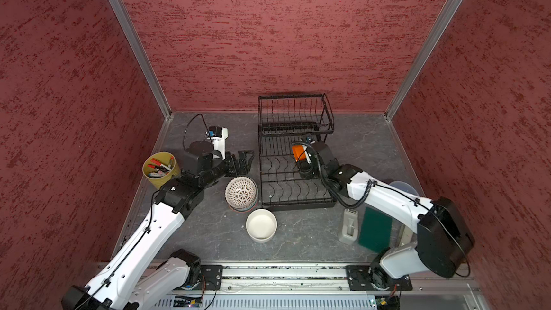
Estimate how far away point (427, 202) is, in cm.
47.2
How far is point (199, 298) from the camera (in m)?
0.721
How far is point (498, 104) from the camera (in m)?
0.687
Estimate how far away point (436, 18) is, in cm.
89.6
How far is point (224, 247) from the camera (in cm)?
81.8
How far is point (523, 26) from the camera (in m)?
0.622
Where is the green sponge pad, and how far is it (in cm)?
(375, 232), 85.2 cm
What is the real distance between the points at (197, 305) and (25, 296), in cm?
41.6
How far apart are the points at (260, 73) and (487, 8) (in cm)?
80.9
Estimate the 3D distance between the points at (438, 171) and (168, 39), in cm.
121.4
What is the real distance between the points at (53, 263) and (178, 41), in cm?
83.0
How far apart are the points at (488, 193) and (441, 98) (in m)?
0.379
